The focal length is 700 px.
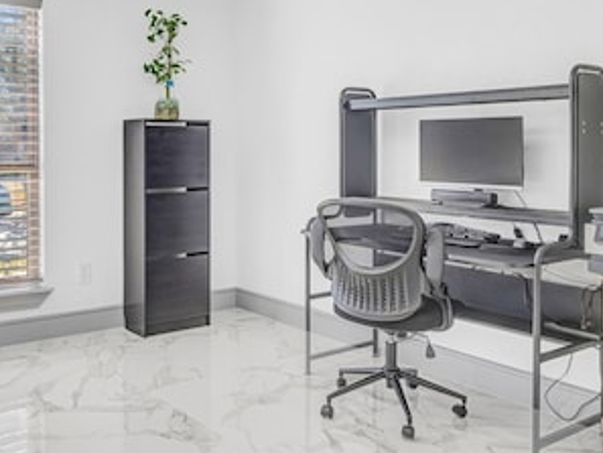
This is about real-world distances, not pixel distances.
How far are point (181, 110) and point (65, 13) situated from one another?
3.50 ft

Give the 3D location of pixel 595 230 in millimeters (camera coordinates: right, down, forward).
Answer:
(1106, 5, 2838)

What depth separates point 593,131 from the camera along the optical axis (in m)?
3.06

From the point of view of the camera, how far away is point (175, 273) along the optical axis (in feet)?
15.2

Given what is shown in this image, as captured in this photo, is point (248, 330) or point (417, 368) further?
point (248, 330)

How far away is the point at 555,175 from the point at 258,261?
7.63 feet

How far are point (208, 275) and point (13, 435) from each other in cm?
198

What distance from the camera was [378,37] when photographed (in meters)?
4.14

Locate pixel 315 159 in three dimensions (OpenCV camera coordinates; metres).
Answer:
(0.08, -0.44, 4.63)

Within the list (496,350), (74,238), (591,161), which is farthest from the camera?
(74,238)

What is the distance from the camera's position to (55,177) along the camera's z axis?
4.33 meters

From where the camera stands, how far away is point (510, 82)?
11.6 feet

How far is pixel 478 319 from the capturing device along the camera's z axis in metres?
3.31

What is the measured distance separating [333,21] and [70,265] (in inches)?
90.5

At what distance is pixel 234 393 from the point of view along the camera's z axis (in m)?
3.59

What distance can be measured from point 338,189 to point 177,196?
105 centimetres

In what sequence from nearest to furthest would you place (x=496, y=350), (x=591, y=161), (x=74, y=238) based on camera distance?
(x=591, y=161)
(x=496, y=350)
(x=74, y=238)

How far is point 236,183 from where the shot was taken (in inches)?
208

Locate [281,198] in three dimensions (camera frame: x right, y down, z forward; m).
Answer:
(-0.15, -0.20, 4.91)

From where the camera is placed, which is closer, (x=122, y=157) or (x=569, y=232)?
(x=569, y=232)

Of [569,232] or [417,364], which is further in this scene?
[417,364]

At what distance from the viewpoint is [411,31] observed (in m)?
3.96

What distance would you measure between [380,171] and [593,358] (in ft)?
4.88
